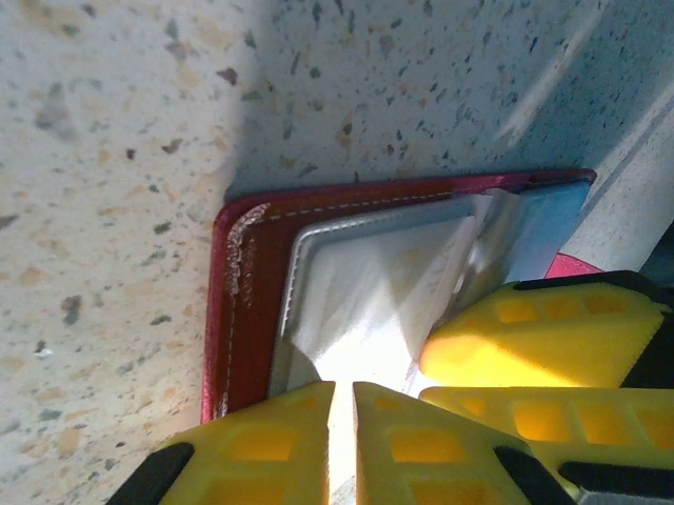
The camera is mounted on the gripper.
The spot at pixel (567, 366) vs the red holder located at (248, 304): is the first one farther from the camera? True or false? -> true
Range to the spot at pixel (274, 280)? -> 70mm
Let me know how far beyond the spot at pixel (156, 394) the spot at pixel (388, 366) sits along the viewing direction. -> 46mm
